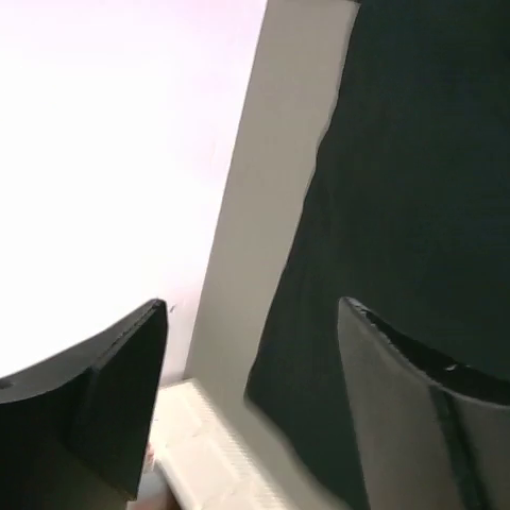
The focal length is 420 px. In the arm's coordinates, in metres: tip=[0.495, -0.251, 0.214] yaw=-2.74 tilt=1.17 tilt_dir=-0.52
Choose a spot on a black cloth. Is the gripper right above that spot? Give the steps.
Black cloth: pixel (442, 217)
Where the gripper would land: (493, 278)
Error right in the image: about -0.033 m
Error up in the image: about 0.038 m
Image right, in the arm's axes = (cos(yaw), sin(yaw)) = (cos(-2.74), sin(-2.74)) = (-0.920, -0.391)
Image up, in the arm's axes = (-sin(yaw), cos(yaw)) = (0.391, -0.920)
Move = error right * image right + error up * image up = -0.033 * (-0.920, -0.391) + 0.038 * (0.391, -0.920) = (0.045, -0.022) m
Goal = tip + move = (0.495, -0.251) + (0.045, -0.022) = (0.540, -0.273) m
Length of the move = sqrt(0.045^2 + (-0.022)^2) = 0.050 m
Lined up (within 0.02 m)? 0.050 >= 0.02, so no
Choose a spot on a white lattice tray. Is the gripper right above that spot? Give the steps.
White lattice tray: pixel (211, 470)
Where the gripper would land: (493, 278)
Error right in the image: about -0.251 m
Error up in the image: about -0.222 m
Image right, in the arm's axes = (cos(yaw), sin(yaw)) = (cos(-2.74), sin(-2.74)) = (-0.920, -0.391)
Image up, in the arm's axes = (-sin(yaw), cos(yaw)) = (0.391, -0.920)
Move = error right * image right + error up * image up = -0.251 * (-0.920, -0.391) + (-0.222) * (0.391, -0.920) = (0.144, 0.302) m
Goal = tip + move = (0.495, -0.251) + (0.144, 0.302) = (0.639, 0.051) m
Length of the move = sqrt(0.144^2 + 0.302^2) = 0.335 m
Lined up (within 0.02 m)? 0.335 >= 0.02, so no
